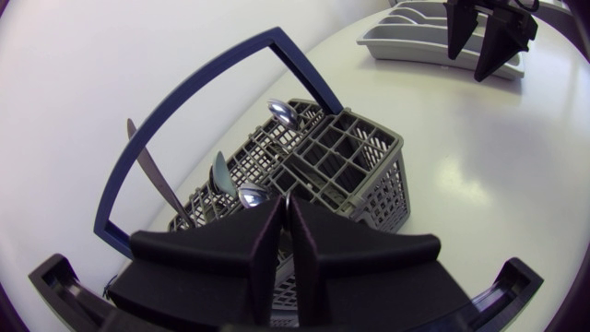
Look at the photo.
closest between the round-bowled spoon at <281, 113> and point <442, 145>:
The round-bowled spoon at <281, 113>
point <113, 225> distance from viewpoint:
0.120m
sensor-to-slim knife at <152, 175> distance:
0.155m
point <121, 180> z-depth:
0.105m
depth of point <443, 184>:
0.182m
